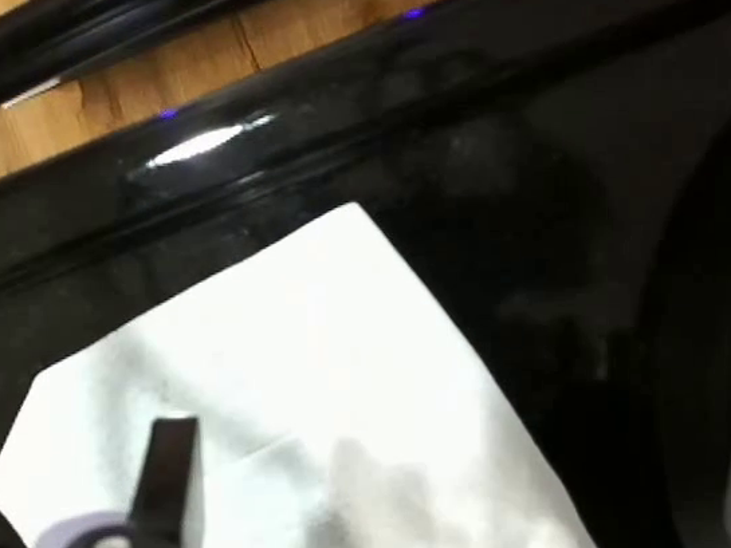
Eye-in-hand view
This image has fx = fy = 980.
### How far away does the spot at pixel x=128, y=382 sit from the point where this was shot?
(1) 25.4 centimeters (2) 36.8 centimeters
(1)

### Estimate the distance that separates the napkin at pixel x=314, y=425 and the spot at pixel x=128, y=382.
(1) 5.0 centimeters (2) 2.3 centimeters
(1)

### Please tell me the depth of the spot at pixel x=107, y=87 as seen from the camera.
(1) 208.5 centimeters (2) 112.0 centimeters
(2)

### From the camera's point of view, is the napkin at pixel x=314, y=425 more than 10 centimeters away?
(1) No (2) Yes
(2)

